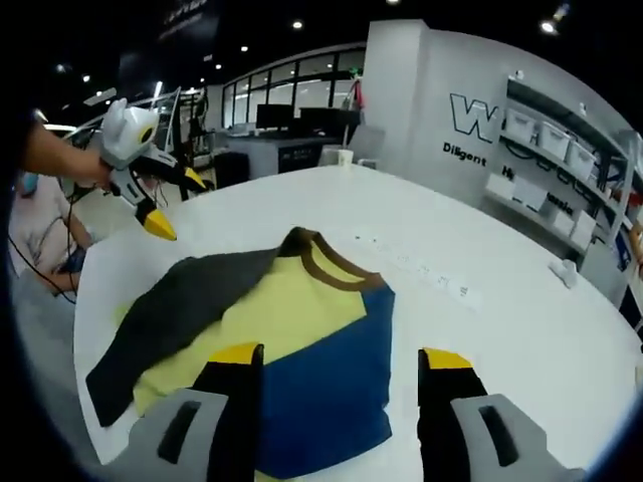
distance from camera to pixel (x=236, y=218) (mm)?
451 mm

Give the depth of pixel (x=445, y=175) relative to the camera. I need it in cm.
210.5 cm

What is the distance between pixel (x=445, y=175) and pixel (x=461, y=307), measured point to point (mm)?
2328 mm

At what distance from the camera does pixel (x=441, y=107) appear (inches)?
70.0 in

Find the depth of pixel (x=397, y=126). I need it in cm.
200.6 cm

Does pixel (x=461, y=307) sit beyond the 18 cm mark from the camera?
Yep

